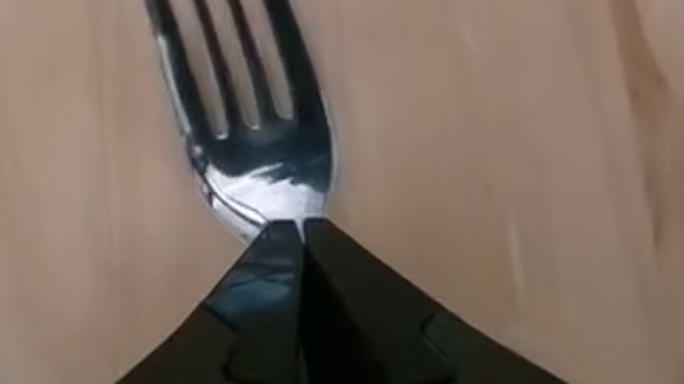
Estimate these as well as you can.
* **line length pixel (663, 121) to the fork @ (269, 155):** 0.068 meters
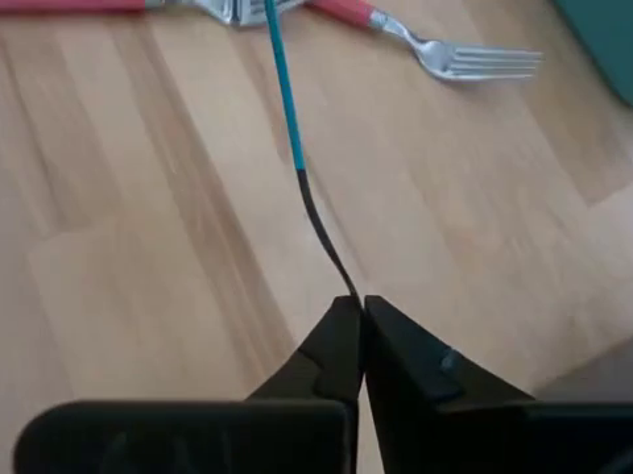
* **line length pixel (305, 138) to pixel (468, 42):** 0.125 meters
